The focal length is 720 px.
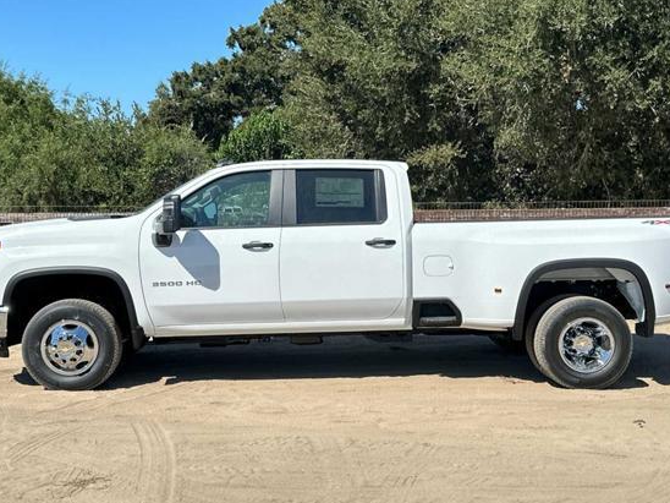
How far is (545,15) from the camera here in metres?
10.3

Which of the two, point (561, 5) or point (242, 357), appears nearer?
point (242, 357)

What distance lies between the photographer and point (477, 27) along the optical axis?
1172 cm

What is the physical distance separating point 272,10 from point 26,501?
3406cm

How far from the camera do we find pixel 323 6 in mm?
14797

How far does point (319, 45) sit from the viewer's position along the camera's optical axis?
46.6 ft

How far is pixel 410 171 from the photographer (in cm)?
1403

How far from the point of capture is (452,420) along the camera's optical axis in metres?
5.56

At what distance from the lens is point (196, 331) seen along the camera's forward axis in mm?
6368

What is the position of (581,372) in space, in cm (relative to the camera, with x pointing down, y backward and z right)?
(106, -632, 216)

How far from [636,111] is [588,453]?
26.0 ft

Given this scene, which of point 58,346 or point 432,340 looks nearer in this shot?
point 58,346

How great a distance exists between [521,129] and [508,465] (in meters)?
7.92

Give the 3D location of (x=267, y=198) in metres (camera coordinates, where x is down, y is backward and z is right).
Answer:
(-0.47, -6.42, -0.60)

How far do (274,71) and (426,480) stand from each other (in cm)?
4072

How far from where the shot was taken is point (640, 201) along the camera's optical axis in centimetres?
1139

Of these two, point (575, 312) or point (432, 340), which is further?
point (432, 340)

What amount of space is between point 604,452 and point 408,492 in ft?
5.05

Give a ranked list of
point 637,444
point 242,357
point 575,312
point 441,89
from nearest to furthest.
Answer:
point 637,444 < point 575,312 < point 242,357 < point 441,89

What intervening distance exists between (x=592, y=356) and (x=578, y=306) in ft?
1.53

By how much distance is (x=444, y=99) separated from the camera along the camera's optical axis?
13631 millimetres

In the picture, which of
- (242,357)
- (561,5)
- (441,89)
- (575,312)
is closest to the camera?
(575,312)

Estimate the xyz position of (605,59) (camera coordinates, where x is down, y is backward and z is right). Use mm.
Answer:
(-2744, -10318, 3871)
